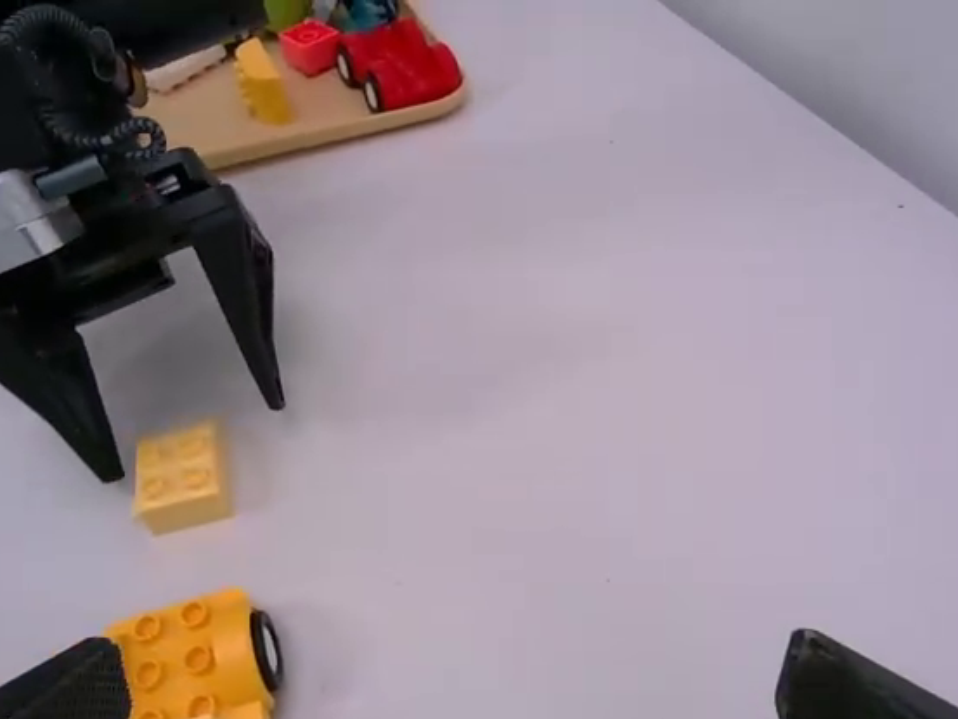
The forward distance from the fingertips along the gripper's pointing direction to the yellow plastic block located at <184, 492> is 15 cm.
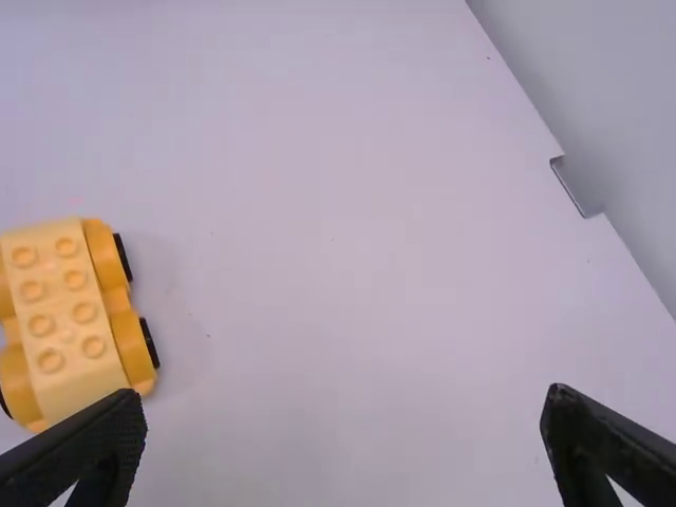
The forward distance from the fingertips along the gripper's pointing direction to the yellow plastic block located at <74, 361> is 6 cm.
